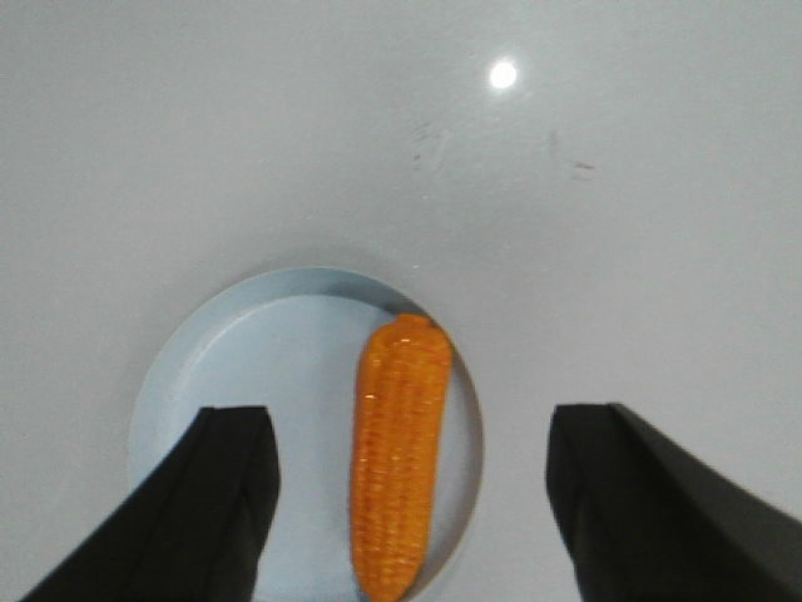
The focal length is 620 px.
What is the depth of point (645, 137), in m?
0.335
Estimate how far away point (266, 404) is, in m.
0.331
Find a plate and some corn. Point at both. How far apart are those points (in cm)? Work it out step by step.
Plate: pixel (277, 344), depth ≈ 33.4 cm
Corn: pixel (405, 364), depth ≈ 28.2 cm
Gap across the image ≈ 6.9 cm
Depth gap = 33.4 - 28.2 = 5.2 cm
Straight-line distance = sqrt(gap across the image^2 + depth gap^2) = sqrt(6.9^2 + 5.2^2) = 8.6 cm
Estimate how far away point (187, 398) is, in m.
0.335
